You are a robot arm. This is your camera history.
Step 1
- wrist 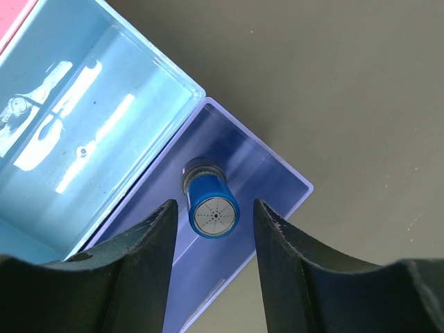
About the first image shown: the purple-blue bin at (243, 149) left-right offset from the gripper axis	Right 2.0 cm.
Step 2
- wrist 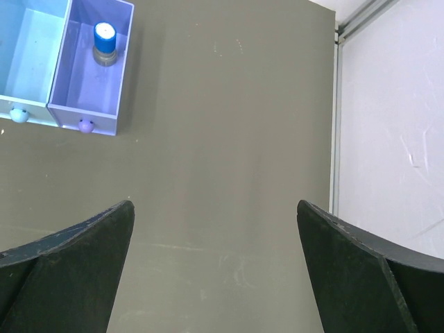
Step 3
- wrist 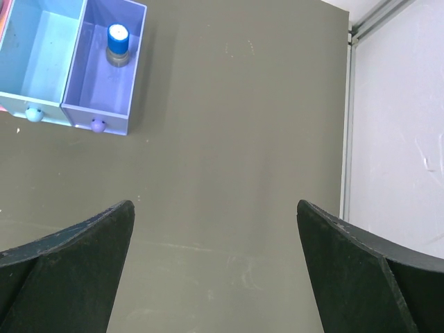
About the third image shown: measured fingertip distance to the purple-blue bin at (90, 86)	33.8 cm.
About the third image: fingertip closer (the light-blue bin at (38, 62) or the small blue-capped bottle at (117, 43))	The small blue-capped bottle.
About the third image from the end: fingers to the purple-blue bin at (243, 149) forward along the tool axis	6.0 cm.
